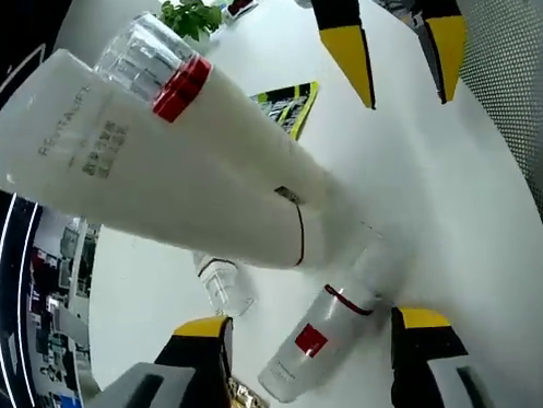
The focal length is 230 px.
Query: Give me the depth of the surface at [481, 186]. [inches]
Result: 3.9 in.
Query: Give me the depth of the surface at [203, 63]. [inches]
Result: 3.7 in.
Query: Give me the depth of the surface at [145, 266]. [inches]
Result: 13.2 in.
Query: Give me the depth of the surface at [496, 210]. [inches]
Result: 3.4 in.
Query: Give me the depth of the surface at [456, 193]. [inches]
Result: 4.3 in.
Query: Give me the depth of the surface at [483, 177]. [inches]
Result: 3.9 in.
